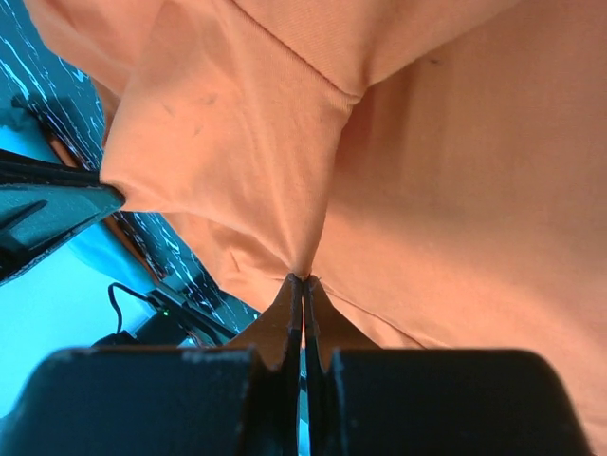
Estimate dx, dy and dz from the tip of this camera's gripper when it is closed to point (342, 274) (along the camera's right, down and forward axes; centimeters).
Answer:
(2.1, 0.3, 4.7)

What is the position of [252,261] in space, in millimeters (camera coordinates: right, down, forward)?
(-35, 19, 242)

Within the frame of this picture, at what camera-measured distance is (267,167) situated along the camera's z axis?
0.140 m

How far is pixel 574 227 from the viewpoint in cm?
10.4

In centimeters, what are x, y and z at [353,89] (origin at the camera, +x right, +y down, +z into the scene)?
(1.4, -4.2, 11.0)

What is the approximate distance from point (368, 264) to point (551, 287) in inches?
3.00

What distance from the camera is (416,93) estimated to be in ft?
0.356

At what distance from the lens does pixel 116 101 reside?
0.753ft

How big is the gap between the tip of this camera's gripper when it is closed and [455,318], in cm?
7.0

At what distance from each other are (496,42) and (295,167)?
0.067 meters

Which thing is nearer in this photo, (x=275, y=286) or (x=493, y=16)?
(x=493, y=16)

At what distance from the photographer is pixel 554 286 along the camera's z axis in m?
0.120

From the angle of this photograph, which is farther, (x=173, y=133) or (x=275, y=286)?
(x=275, y=286)

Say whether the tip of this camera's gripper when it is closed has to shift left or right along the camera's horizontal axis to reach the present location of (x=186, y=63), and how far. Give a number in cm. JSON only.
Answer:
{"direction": "left", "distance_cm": 4.6}

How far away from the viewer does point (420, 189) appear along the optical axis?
0.129 meters

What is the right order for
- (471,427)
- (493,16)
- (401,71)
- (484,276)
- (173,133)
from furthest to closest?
(173,133), (484,276), (401,71), (493,16), (471,427)

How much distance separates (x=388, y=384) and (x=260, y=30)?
4.45 inches

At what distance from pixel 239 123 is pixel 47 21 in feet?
0.428

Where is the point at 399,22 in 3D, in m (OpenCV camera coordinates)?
(0.024, -0.054, 0.094)

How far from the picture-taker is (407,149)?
12.3 cm

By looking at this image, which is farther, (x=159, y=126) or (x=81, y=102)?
(x=81, y=102)

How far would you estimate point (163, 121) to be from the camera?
0.162 metres

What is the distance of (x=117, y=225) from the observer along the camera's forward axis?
0.469 metres

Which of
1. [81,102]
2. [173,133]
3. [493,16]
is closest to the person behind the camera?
[493,16]

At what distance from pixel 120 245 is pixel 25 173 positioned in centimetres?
30.3

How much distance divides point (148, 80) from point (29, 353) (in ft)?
2.559

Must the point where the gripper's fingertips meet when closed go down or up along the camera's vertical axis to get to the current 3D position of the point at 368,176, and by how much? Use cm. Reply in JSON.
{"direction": "up", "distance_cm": 4.0}
